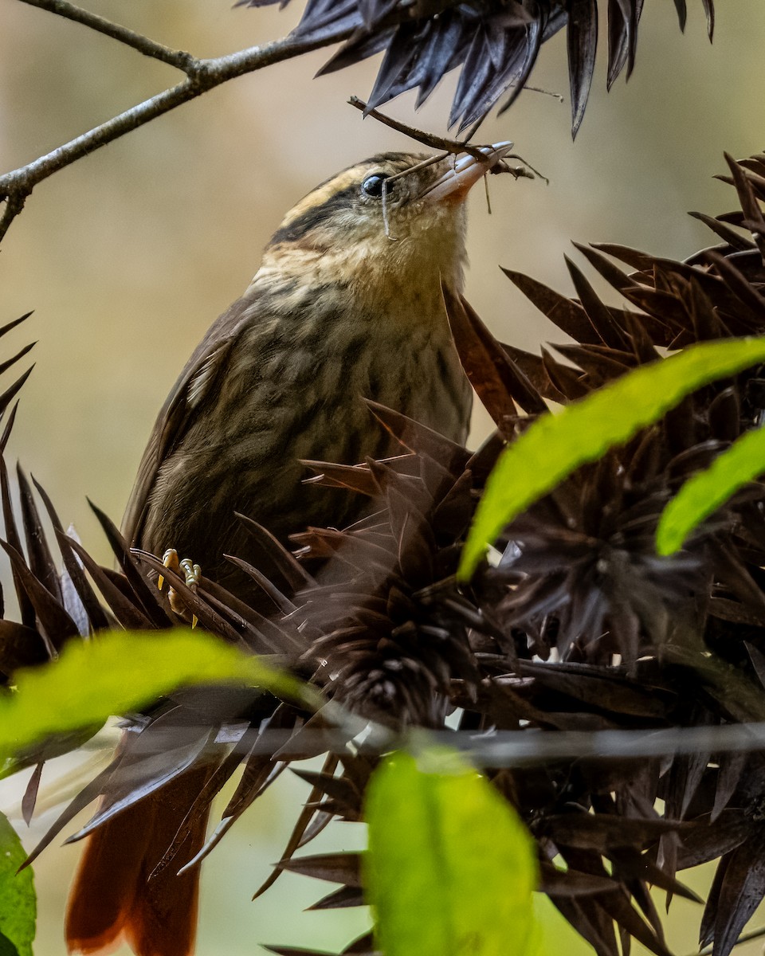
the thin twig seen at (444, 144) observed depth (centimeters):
29.5
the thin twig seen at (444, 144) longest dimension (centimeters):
4.1
